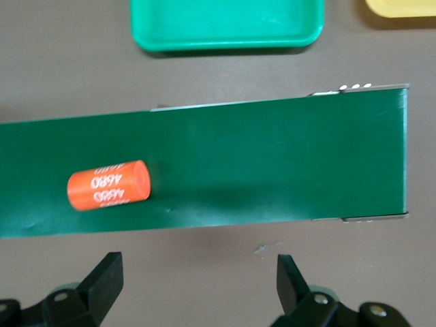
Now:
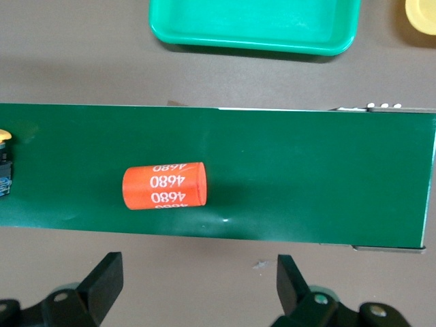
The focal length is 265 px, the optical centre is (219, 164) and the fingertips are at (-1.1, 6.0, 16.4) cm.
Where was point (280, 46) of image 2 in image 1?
[255, 43]
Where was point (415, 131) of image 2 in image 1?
[386, 106]
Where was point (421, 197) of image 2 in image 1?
[398, 167]
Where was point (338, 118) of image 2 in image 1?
[314, 102]
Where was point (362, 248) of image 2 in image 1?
[350, 220]
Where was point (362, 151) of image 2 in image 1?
[338, 130]
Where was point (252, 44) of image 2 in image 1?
[229, 44]
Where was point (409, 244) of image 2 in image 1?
[392, 211]
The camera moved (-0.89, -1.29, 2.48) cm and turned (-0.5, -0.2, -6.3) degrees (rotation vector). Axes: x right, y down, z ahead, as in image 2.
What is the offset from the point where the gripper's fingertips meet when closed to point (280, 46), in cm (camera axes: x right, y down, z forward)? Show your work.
In image 1: (255, 43)
Lens distortion: small
With the camera's turn undone = (255, 43) rotated by (0.5, 0.2, 6.3) degrees = (269, 45)
Disparity in x = 269 − 280 = -11 px
Pixels from centre = 269 − 219 = 50 px
Depth = (focal length × move right − pixels from centre × move ahead) ÷ disparity = (265 × (-0.89) − 50 × 2.48) ÷ (-11) = (-235.85 − 124) ÷ (-11) = -359.85 ÷ (-11) = 32.7 cm
Right of the camera = (x − centre x) × depth ÷ focal length = (280 − 219) × 32.7 ÷ 265 = 7.5 cm
Down from the camera = (y − centre y) × depth ÷ focal length = (46 − 164) × 32.7 ÷ 265 = -14.6 cm
Offset = (right, down, depth) − fingertips = (7.5, -14.6, 32.7) − (-1.1, 6.0, 16.4) = (8.6, -20.6, 16.3) cm
Would the fingertips close on that exact spot? no
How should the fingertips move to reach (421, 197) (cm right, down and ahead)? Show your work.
In image 1: (398, 167)
Lens distortion: small
With the camera's turn undone = (398, 167) rotated by (0.5, 0.2, 6.3) degrees = (398, 184)
Disparity in x = 398 − 421 = -23 px
Pixels from centre = 398 − 219 = 179 px
Depth = (focal length × move right − pixels from centre × move ahead) ÷ disparity = (265 × (-0.89) − 179 × 2.48) ÷ (-23) = (-235.85 − 443.92) ÷ (-23) = -679.77 ÷ (-23) = 29.6 cm
Right of the camera ≈ 22.9 cm
Down from the camera ≈ 3.7 cm
Offset = (right, down, depth) − fingertips = (22.9, 3.7, 29.6) − (-1.1, 6.0, 16.4) = (24.0, -2.3, 13.2) cm
Would the fingertips close on that exact spot? no
